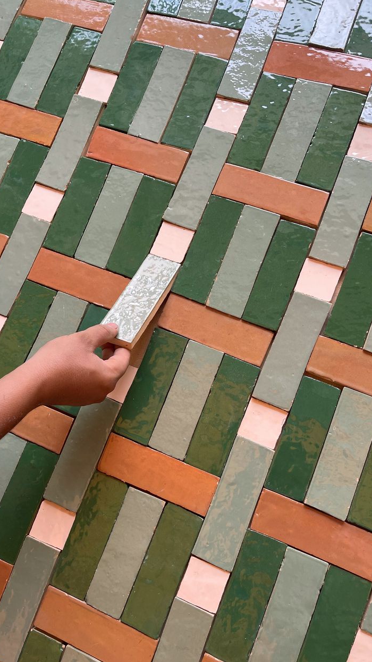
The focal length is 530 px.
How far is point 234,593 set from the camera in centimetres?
87

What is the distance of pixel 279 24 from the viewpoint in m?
1.03

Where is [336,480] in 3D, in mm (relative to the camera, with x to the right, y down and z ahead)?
(251, 250, 881)

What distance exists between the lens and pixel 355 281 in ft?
3.08

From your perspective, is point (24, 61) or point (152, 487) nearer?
point (152, 487)

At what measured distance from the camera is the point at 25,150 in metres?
1.08

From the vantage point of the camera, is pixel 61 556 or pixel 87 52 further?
pixel 87 52

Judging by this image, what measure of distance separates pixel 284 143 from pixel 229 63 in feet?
0.68

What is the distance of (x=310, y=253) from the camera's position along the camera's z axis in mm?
959

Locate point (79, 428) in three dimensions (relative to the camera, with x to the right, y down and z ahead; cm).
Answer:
(-19, 18, 96)

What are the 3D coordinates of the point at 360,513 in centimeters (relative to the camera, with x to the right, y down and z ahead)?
(29, 30, 87)

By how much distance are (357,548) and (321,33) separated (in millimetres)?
933

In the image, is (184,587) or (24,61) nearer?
(184,587)

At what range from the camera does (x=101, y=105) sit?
1072 mm

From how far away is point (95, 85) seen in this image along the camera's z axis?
1.08 metres

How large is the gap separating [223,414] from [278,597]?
1.01 ft

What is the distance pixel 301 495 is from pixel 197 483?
0.18m

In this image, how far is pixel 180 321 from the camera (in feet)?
3.18

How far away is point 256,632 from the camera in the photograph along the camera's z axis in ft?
2.80

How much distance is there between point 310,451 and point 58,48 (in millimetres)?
943

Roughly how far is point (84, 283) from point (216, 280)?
25 cm
